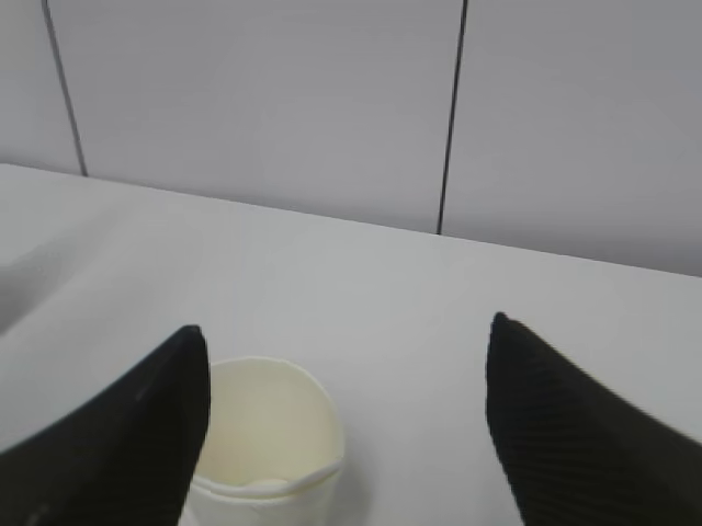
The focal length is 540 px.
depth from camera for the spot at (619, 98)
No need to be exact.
0.43 m
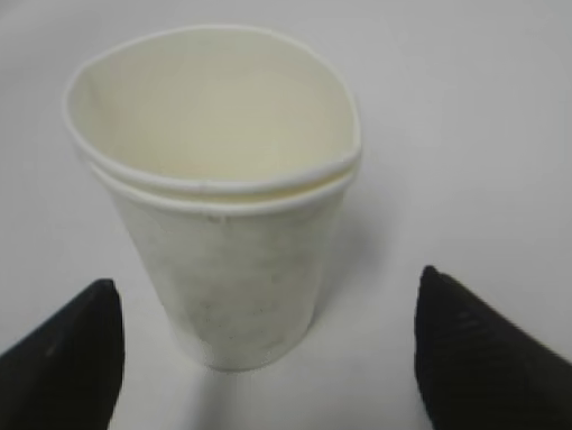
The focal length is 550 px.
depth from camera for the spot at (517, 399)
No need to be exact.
0.08 m
